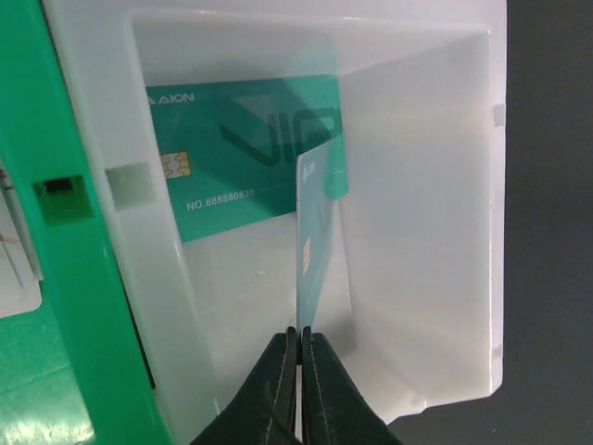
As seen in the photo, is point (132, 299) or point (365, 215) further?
point (365, 215)

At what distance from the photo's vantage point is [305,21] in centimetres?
7.7

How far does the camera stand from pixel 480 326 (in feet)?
0.46

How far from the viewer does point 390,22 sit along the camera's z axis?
0.09 meters

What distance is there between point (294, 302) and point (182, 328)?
0.372 ft

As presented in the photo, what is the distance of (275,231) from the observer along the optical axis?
0.532 ft

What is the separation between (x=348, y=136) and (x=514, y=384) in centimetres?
30.8

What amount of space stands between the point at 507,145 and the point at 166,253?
277mm

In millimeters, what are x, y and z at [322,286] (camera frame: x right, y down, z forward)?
(13, 31, 184)

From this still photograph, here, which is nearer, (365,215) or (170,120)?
(170,120)

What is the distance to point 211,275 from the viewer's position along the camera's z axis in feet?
0.49

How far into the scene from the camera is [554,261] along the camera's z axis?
342 mm

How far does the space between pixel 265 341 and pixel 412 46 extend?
0.13m

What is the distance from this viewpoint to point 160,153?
122mm

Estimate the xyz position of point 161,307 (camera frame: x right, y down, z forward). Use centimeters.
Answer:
(-2.3, 1.4, 6.3)

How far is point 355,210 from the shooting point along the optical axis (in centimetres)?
17.7

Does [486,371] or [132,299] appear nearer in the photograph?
[132,299]

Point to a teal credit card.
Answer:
(317, 233)
